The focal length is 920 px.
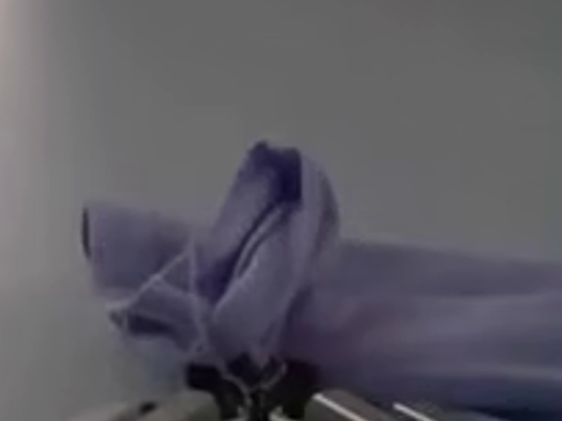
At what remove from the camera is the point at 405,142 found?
364mm

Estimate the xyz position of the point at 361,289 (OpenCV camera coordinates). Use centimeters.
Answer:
(2.1, 2.2, 25.9)

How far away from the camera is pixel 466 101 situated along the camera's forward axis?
40.1cm

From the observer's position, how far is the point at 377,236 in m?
0.31

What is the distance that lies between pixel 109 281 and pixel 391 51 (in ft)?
0.76

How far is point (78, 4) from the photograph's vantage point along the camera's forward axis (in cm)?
48.8

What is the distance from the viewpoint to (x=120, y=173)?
333mm

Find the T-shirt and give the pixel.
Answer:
[236, 256]

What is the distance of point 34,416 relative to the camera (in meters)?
0.23

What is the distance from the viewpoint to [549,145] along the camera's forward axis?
14.45 inches

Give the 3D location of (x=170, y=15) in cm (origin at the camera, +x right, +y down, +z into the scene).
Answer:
(-6.0, -10.4, 48.0)

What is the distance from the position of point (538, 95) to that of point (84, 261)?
0.733 ft

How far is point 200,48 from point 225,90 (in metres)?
0.05

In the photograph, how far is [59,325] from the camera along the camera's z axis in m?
0.26
